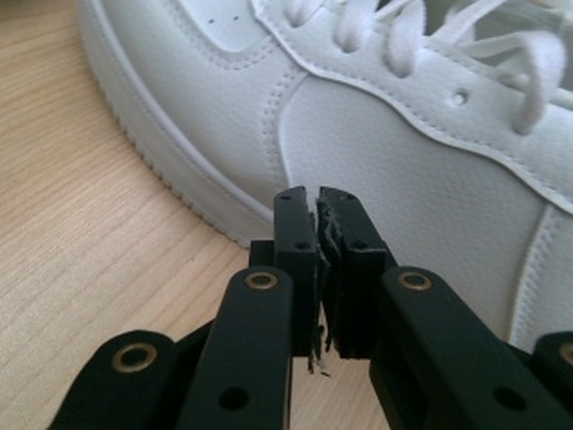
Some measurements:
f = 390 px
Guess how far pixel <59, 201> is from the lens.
13.1 cm
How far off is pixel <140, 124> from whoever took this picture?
13.7 cm
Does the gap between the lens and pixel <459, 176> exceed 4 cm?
Yes
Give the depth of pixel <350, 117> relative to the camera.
10.8 cm
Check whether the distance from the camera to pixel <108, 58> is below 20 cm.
Yes
